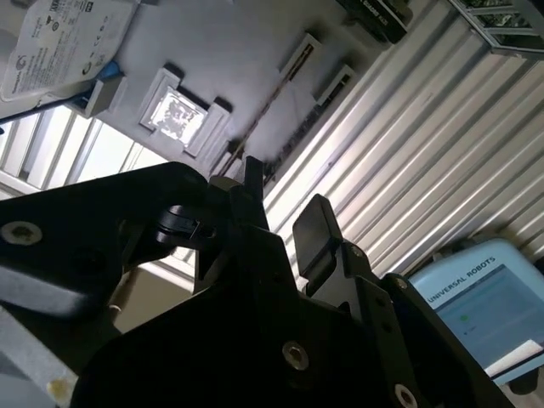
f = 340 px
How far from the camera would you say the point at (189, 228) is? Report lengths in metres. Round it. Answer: 0.10 metres
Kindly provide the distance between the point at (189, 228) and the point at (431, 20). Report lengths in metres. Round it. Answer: 0.27 metres
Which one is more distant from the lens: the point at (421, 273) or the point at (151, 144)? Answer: the point at (421, 273)
